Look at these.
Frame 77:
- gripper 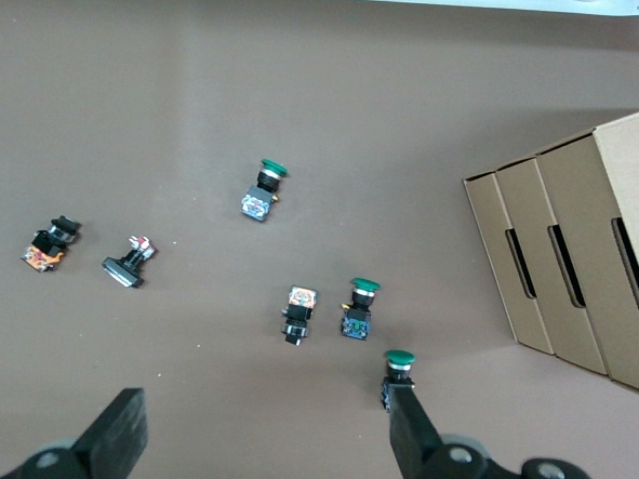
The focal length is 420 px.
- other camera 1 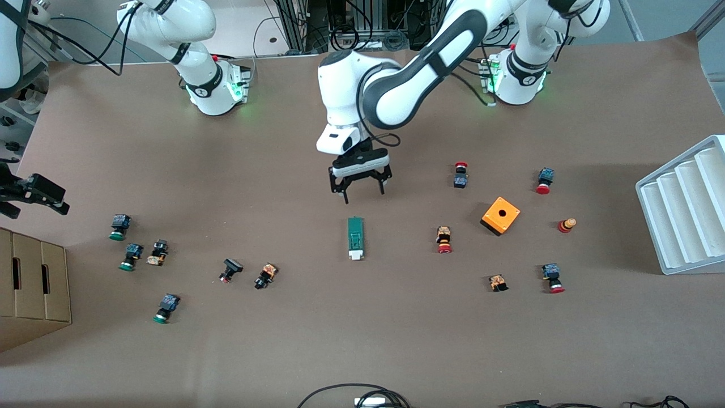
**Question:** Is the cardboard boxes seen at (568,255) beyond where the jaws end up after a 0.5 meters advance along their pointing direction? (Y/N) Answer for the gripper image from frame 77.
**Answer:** N

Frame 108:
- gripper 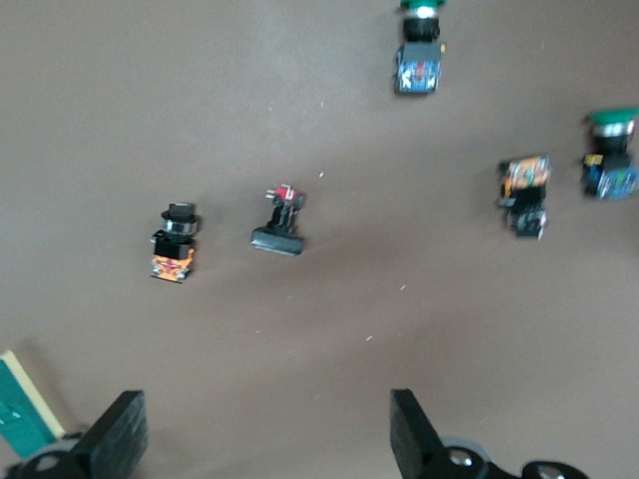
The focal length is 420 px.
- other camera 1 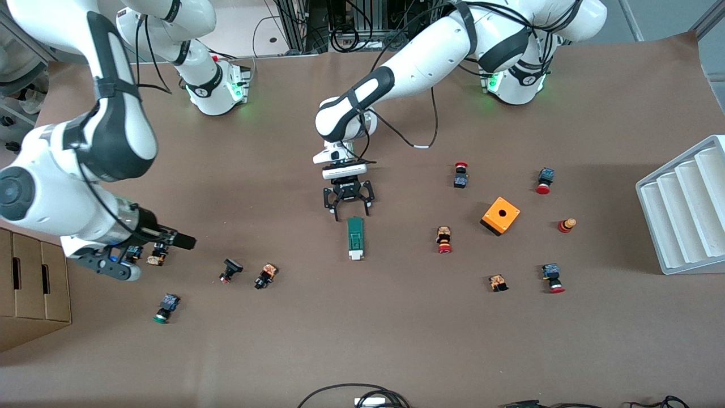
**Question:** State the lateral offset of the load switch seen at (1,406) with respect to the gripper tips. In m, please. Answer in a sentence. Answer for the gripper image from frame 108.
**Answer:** To be in line with the load switch seen at (1,406), the fingertips should slide 0.304 meters to the left.

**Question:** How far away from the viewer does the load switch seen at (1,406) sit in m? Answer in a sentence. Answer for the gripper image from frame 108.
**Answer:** The range from the camera to the load switch seen at (1,406) is 0.448 meters.

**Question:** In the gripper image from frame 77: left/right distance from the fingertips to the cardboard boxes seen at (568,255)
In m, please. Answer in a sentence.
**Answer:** Seen from the wrist camera, the cardboard boxes seen at (568,255) is offset from the fingertips by 0.289 meters to the right.

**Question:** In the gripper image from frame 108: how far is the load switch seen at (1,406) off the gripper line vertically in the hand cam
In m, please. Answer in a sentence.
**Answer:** The gripper's vertical error to the load switch seen at (1,406), expressed in its own frame, is 0.139 meters down.

